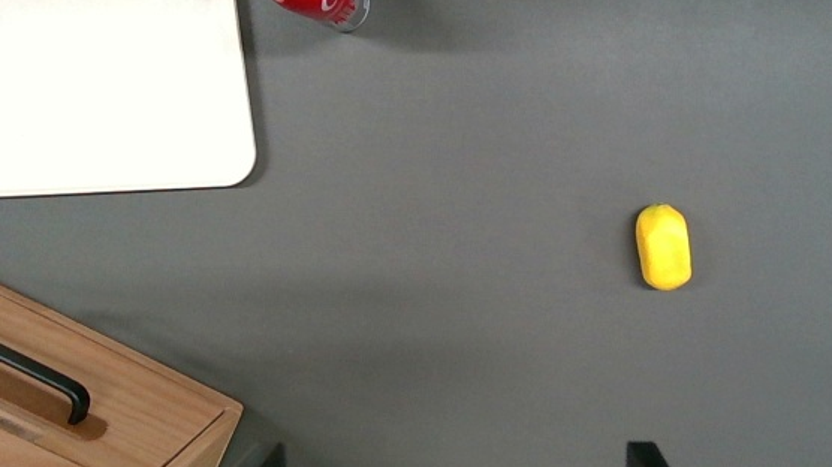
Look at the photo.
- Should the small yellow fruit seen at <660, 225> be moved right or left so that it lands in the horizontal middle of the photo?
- Left
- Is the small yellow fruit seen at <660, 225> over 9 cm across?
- No
